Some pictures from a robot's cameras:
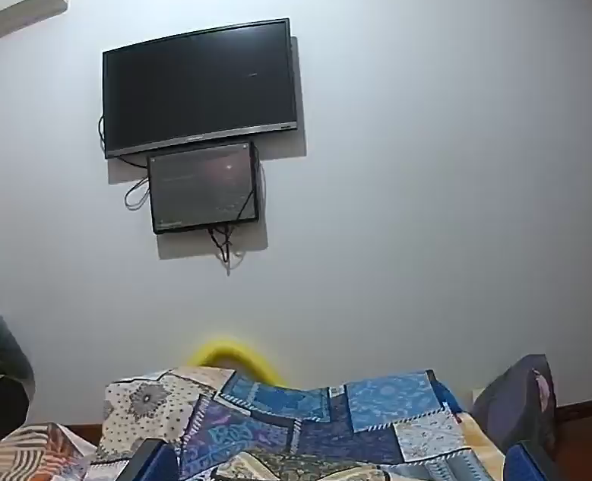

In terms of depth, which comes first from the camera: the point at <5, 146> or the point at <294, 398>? point at <294, 398>
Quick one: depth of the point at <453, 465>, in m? 0.70
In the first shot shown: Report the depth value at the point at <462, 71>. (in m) 1.69
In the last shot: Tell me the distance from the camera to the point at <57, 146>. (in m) 1.76
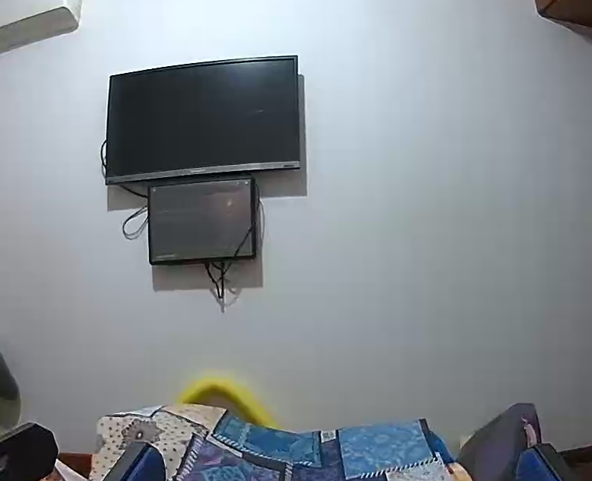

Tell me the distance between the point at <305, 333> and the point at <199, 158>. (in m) 0.75
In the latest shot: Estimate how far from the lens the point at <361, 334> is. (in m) 1.71
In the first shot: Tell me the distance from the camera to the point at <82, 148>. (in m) 1.76
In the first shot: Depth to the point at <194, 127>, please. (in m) 1.67
